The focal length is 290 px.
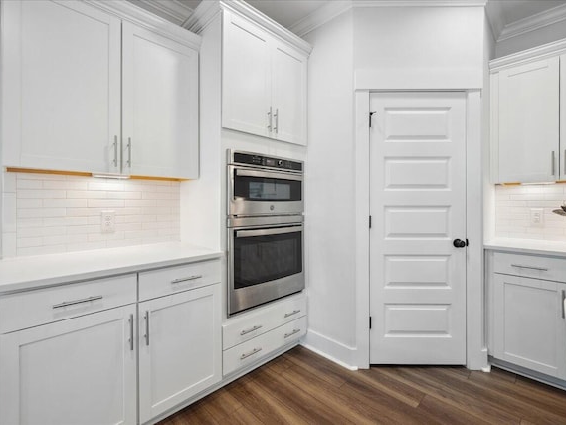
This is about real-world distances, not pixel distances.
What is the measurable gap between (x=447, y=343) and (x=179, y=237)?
2.25 meters

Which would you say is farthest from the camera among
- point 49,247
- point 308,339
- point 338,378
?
point 308,339

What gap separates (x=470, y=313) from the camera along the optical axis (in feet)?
7.42

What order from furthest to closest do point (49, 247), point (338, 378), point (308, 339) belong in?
point (308, 339) → point (338, 378) → point (49, 247)

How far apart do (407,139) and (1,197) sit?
8.80 ft

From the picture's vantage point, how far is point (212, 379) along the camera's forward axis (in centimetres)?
189

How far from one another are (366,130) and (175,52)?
149cm

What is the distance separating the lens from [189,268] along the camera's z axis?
179 cm

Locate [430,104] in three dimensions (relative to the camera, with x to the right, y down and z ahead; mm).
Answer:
(1110, -821, 2253)

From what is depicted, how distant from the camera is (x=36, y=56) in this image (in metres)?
1.51

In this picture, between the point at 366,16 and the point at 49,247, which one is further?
the point at 366,16

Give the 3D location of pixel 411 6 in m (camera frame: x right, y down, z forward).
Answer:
(0.97, -1.56, 2.25)

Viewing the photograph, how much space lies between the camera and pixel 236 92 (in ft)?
6.67

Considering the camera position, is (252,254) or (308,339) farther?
(308,339)

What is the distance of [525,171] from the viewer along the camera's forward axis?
2366 millimetres

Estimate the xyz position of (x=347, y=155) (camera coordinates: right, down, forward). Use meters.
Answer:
(0.50, -0.44, 2.31)

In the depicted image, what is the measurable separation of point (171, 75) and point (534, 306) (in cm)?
301

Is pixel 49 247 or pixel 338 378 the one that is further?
pixel 338 378

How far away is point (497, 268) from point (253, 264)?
184cm

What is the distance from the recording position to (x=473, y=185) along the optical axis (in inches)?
88.0

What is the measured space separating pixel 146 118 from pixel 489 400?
2860 millimetres

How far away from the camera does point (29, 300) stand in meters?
1.24

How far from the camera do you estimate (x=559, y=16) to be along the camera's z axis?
8.18ft
